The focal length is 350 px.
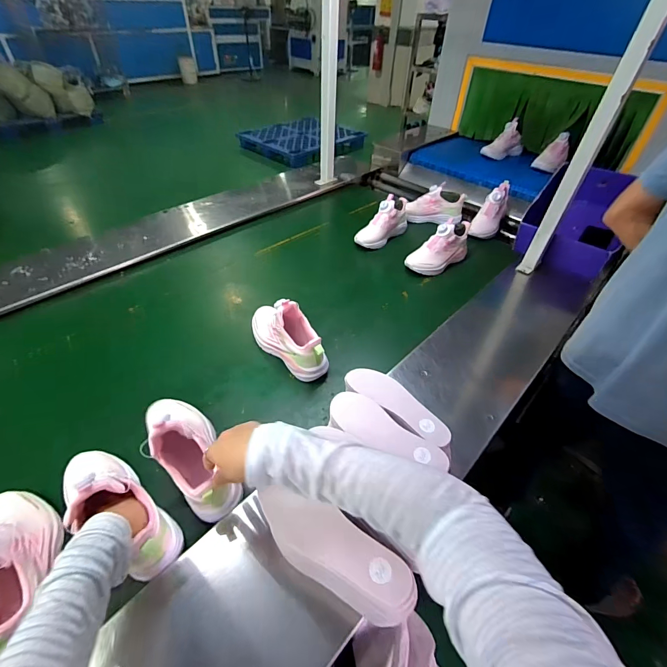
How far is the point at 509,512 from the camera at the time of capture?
1.189 m

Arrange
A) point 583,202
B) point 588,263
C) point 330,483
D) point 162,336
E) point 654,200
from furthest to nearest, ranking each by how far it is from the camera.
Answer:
point 583,202, point 588,263, point 162,336, point 654,200, point 330,483

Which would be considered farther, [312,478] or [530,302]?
[530,302]

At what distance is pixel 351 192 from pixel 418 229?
1.479ft

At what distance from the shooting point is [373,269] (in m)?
1.099

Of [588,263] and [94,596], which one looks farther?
[588,263]

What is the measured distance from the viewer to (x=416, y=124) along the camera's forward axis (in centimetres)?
209.9

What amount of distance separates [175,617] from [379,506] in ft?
1.103

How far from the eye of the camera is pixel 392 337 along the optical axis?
88.7 centimetres

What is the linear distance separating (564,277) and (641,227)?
430 mm

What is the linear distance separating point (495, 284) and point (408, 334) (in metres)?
0.339

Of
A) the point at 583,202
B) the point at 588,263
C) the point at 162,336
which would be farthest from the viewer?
the point at 583,202

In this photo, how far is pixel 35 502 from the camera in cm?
54.9

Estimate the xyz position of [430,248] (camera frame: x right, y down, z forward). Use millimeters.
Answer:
(293, -256, 1065)

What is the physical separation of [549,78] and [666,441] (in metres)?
1.423

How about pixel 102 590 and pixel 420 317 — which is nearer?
pixel 102 590

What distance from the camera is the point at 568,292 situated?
1082 mm

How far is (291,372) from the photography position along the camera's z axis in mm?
794

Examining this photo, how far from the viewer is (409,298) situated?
99.7 cm

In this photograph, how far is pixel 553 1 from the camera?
1.267 m

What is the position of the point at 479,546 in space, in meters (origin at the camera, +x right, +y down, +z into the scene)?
(0.121, 0.177, 0.293)

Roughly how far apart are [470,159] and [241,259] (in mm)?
1100

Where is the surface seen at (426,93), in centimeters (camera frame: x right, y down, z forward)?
(53.9, -139.3, 205.0)
